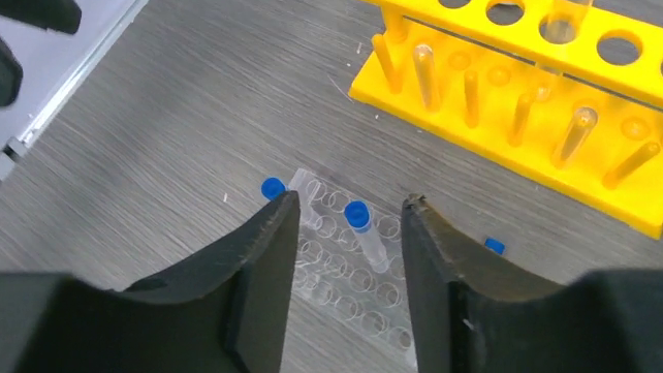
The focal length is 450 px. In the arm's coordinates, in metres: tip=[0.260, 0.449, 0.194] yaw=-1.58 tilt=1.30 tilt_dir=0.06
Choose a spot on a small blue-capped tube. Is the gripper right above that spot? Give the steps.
Small blue-capped tube: at (356, 213)
Spot straight below the gripper: (417, 275)
Offset right in the image ≈ -0.019 m
Offset up in the image ≈ 0.022 m
Image right, in the arm's axes = (cos(yaw), sin(yaw)) = (cos(-1.58), sin(-1.58)) = (-0.009, -1.000)
Image up, in the arm's axes = (-sin(yaw), cos(yaw)) = (1.000, -0.009)
Move = offset right × image right + offset up × image up = -0.019 × (-0.009, -1.000) + 0.022 × (1.000, -0.009) = (0.022, 0.019) m
Goal = tip + move = (0.260, 0.449) + (0.022, 0.019) = (0.282, 0.468) m
Distance to move = √(0.022² + 0.019²) = 0.029 m
Lined up (within 0.02 m)? 0.029 ≥ 0.02, so no
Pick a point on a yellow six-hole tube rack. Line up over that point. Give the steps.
Yellow six-hole tube rack: at (606, 148)
Spot straight below the gripper: (417, 275)
Offset right in the image ≈ 0.130 m
Offset up in the image ≈ 0.072 m
Image right, in the arm's axes = (cos(yaw), sin(yaw)) = (cos(-1.58), sin(-1.58)) = (-0.009, -1.000)
Image up, in the arm's axes = (-sin(yaw), cos(yaw)) = (1.000, -0.009)
Move = offset right × image right + offset up × image up = 0.130 × (-0.009, -1.000) + 0.072 × (1.000, -0.009) = (0.071, -0.131) m
Goal = tip + move = (0.260, 0.449) + (0.071, -0.131) = (0.331, 0.318) m
Distance to move = √(0.071² + (-0.131)²) = 0.149 m
Lined up to begin with (within 0.02 m)? 0.149 ≥ 0.02, so no
